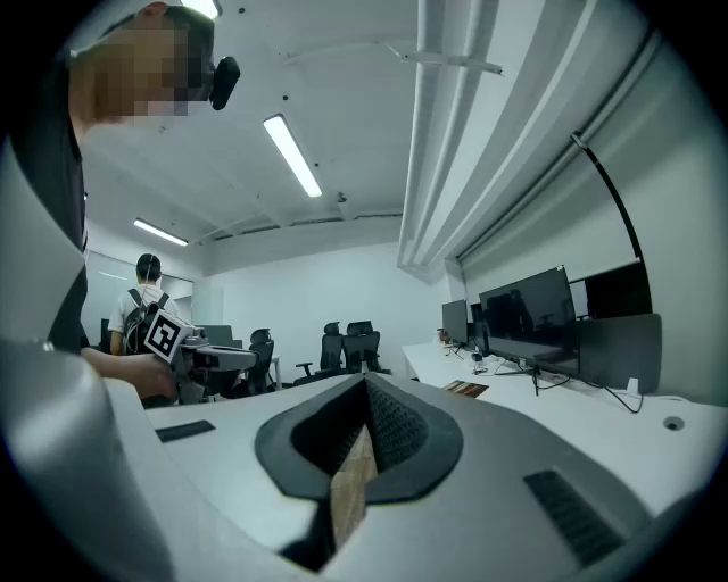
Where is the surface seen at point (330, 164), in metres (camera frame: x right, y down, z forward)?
(-0.525, -1.843, 2.173)

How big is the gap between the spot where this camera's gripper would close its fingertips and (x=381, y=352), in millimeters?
2832

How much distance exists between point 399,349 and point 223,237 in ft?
16.90

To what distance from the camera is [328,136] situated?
1.72m

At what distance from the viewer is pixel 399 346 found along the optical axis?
8.963ft

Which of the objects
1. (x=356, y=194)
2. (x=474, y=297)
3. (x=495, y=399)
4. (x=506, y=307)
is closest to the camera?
(x=495, y=399)

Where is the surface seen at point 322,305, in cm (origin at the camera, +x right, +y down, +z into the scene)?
(-78.3, 28.3, 301.4)

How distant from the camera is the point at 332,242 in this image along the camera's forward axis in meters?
3.27

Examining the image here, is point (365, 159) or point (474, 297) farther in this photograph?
point (365, 159)

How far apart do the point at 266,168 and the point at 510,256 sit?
3225mm

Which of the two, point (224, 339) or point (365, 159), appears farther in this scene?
point (365, 159)

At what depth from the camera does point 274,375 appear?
110.30 inches

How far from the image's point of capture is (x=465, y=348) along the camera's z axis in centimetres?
150.2

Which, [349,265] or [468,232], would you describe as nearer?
[468,232]

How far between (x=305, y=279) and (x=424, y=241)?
2.21m

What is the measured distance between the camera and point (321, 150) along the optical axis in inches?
75.83

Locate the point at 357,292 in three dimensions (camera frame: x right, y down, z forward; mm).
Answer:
(-148, 57, 2987)

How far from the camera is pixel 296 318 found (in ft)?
9.90

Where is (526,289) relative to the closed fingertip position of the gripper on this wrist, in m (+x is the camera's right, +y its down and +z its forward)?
(0.675, -0.054, 0.459)

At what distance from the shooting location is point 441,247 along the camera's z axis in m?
2.13

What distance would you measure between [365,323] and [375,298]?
0.86m

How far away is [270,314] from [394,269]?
252.0cm

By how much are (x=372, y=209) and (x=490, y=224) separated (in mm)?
2551

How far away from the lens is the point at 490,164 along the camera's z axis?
32.33 inches

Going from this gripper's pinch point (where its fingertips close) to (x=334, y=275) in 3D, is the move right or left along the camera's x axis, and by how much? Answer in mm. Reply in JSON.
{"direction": "left", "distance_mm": 565}

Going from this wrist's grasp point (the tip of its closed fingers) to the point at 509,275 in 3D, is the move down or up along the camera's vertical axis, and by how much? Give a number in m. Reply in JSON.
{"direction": "up", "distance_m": 0.165}

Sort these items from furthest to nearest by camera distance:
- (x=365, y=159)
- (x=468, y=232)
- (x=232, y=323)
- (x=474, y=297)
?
(x=232, y=323), (x=365, y=159), (x=474, y=297), (x=468, y=232)
